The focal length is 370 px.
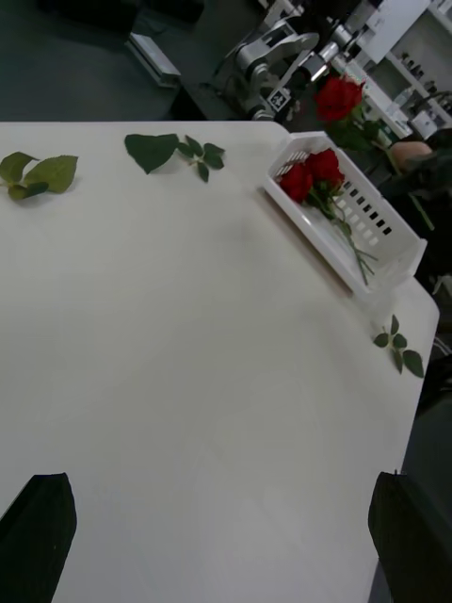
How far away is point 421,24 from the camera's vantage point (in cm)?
442.4

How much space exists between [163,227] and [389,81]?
560.9 centimetres

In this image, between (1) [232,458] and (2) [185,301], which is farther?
(2) [185,301]

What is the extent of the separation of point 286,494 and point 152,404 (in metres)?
0.188

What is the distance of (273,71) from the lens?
2.006 metres

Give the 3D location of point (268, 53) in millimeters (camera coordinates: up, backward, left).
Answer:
(1318, -1937, -238)

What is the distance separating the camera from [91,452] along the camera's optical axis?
1.074 ft

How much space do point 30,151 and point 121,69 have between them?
2.189 m

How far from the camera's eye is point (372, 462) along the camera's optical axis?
1.747 feet

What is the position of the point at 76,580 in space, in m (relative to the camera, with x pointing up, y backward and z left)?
(-0.210, -0.274, 0.110)

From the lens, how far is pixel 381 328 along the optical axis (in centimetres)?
76.8

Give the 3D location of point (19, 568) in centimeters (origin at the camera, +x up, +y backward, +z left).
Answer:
(-5.9, -8.1, 4.5)

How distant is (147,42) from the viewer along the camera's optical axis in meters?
2.463

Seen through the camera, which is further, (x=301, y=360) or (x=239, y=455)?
(x=301, y=360)

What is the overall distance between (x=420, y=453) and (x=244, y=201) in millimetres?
1784

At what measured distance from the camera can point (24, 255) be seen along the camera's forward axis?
1.285 ft

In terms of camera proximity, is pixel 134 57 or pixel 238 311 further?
pixel 134 57

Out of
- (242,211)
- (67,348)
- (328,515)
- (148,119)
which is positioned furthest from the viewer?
(148,119)

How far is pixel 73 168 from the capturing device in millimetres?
469

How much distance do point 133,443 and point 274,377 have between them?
224 mm

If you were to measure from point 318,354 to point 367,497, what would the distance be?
0.210m

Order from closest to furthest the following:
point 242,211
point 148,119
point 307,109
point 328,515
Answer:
point 328,515
point 242,211
point 148,119
point 307,109

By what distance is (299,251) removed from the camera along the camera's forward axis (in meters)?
0.741
